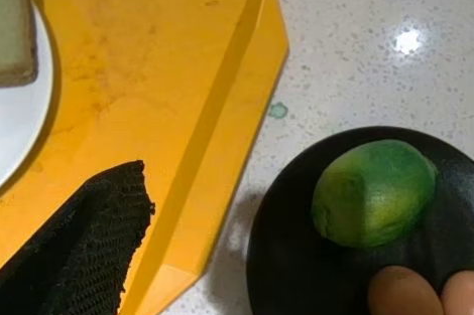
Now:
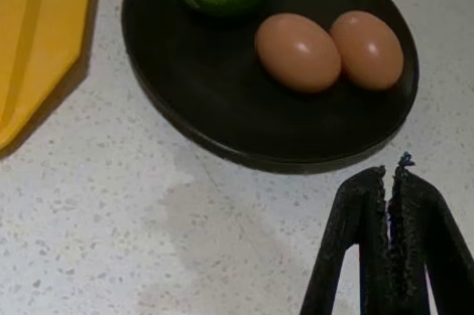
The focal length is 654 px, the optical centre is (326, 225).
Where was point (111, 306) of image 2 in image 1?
out of view
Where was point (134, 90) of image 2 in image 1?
[244, 298]
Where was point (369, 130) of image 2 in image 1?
out of view
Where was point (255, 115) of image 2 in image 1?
out of view
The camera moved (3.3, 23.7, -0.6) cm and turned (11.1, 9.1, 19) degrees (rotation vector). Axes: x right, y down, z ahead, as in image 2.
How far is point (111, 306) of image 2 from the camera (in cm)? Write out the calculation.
In image 1: out of view, so can't triangulate
Depth ~ 34.3 cm
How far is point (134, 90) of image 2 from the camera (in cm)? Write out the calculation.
In image 1: (244, 298)
Lens distortion: small
Corrected for the turn = (244, 298) rotated by (-11.1, -9.1, -19) degrees = (184, 476)
Disparity in y = 476 - 90 = 386 px
Pixels from centre = 476 - 225 = 251 px
Depth = (focal length * move down - pixels from centre * move ahead) / disparity = (654 * 23.7 - 251 * (-0.6)) / 386 = (15499.8 - (-150.6)) / 386 = 15650.4 / 386 = 40.5 cm
